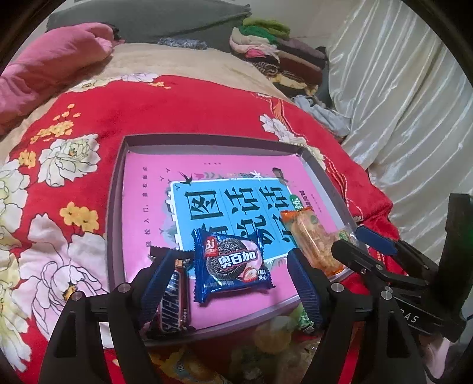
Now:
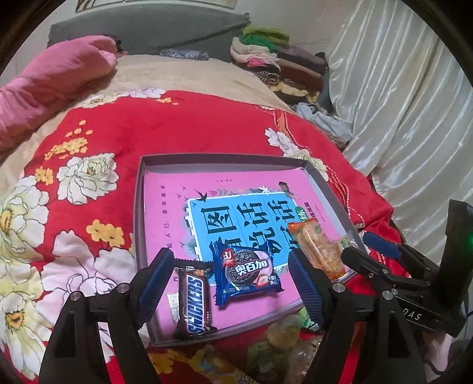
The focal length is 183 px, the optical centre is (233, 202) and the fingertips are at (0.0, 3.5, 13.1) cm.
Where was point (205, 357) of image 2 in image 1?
[180, 362]
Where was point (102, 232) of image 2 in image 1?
[75, 215]
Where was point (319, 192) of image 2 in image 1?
[315, 180]
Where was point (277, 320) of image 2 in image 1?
[266, 321]
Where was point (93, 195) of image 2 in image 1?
[71, 177]
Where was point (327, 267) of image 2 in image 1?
[324, 262]
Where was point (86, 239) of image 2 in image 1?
[59, 222]
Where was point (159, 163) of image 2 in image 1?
[143, 143]
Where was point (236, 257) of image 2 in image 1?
[220, 246]
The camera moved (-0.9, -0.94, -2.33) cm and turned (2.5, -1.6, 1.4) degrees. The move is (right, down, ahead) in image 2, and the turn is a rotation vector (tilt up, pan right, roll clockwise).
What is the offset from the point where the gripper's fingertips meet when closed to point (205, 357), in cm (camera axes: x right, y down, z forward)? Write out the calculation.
Same point in image 1: (180, 362)
Lens distortion: too large to triangulate
Depth by eye ≈ 10.7 cm
Right of the camera ≈ -2.3 cm
Down from the camera ≈ 12.6 cm
From the fingertips = (right, down, depth) - fingertips = (-2.3, 12.6, 10.7) - (0.0, 3.5, 13.1) = (-2.3, 9.1, -2.4) cm
Between the fingers? no
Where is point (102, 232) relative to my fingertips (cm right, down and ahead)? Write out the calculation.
Same point in image 1: (75, 215)
Lens distortion: too large to triangulate
Depth by eye ≈ 14.9 cm
Right of the camera ≈ -13.3 cm
Down from the camera ≈ 3.0 cm
From the fingertips = (right, down, depth) - fingertips = (-13.3, 3.0, 14.9) - (0.0, 3.5, 13.1) = (-13.3, -0.5, 1.8) cm
Between the fingers? no
